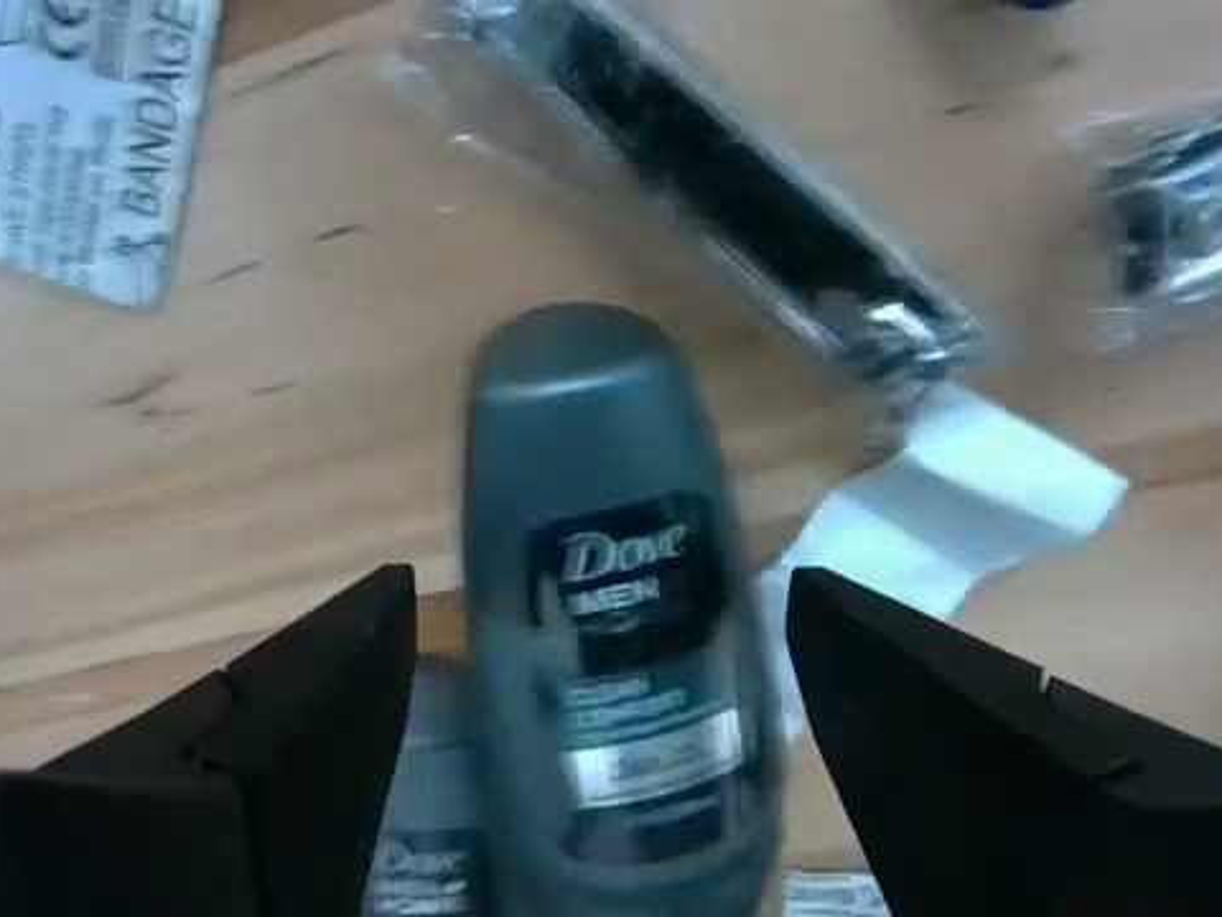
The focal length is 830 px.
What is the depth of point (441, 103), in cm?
10.2
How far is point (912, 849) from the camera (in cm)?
7.5
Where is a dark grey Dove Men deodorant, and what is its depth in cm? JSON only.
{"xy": [599, 615], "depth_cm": 10.8}
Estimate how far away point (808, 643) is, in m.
0.094
